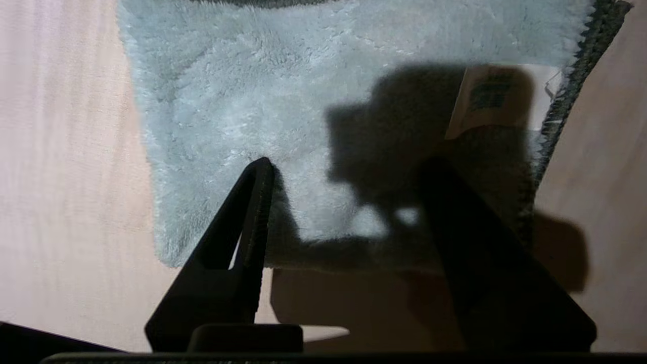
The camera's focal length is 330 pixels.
Work out how far the spot at (201, 198) is from the camera's viewpoint. (Unit: centimetres) 11.1cm.
Work out how far the cloth near (283, 100) is from the camera's viewpoint. (Unit: centimetres) 10.1cm.
Work out how far the spot at (56, 121) is from the camera's viewpoint. (Unit: centimetres) 16.2cm.
Work out how far the spot at (554, 76) is from the camera's viewpoint. (Unit: centimetres) 9.1cm.
Work out how far the spot at (101, 186) is from the camera's viewpoint. (Unit: centimetres) 16.7cm.
